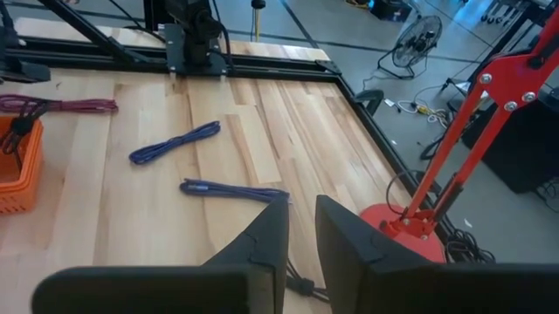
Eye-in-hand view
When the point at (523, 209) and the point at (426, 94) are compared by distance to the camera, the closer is the point at (523, 209).
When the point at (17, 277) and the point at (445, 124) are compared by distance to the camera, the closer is the point at (17, 277).
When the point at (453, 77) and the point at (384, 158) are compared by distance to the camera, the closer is the point at (384, 158).
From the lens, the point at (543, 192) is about 215 cm away.
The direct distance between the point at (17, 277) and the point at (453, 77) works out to 407 cm.
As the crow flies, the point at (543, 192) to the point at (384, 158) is 240 cm.
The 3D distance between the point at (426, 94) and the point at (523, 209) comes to 139 cm.
